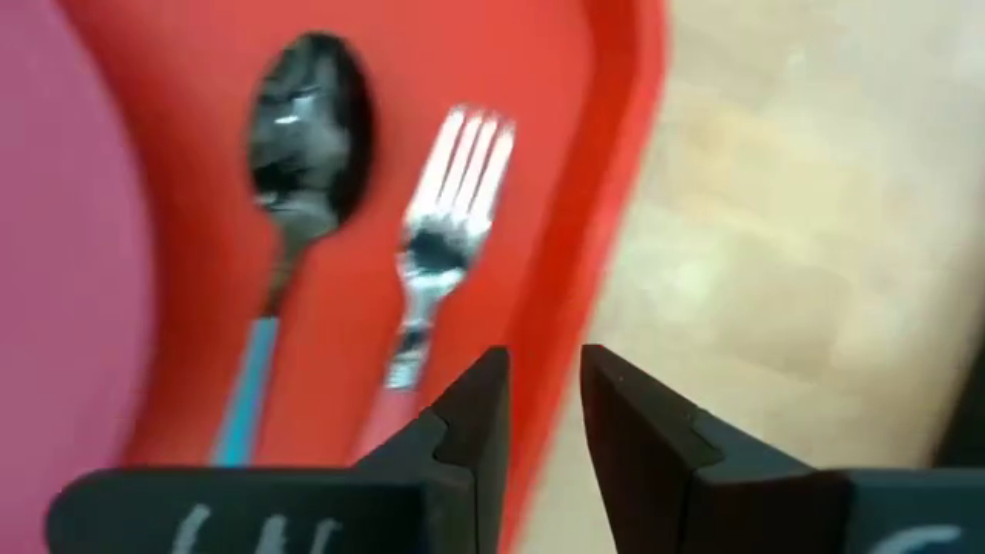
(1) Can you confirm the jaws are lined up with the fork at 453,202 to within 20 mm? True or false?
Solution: false
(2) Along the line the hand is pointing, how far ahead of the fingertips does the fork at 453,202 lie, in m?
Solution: approx. 0.09 m
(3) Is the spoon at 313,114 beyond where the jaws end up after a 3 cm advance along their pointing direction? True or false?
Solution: true
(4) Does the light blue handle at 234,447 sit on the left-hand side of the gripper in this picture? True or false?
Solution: true
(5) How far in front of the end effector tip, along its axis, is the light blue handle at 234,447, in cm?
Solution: approx. 5 cm
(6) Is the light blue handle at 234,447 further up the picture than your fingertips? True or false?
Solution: false
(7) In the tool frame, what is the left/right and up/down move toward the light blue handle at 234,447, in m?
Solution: left: 0.11 m, down: 0.07 m
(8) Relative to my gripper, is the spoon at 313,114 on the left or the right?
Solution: left
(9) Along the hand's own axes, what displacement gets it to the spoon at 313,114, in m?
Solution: left: 0.07 m, up: 0.05 m, forward: 0.07 m
